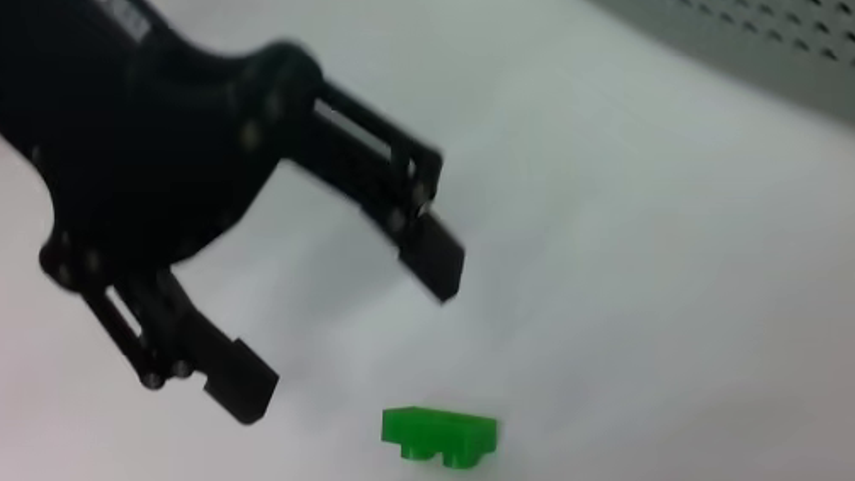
### Along its longest axis, how long is the green block in m? Round it. Digits only.
0.03

### How much distance separates the camera from the green block in m? Round it. Digits only.
0.30

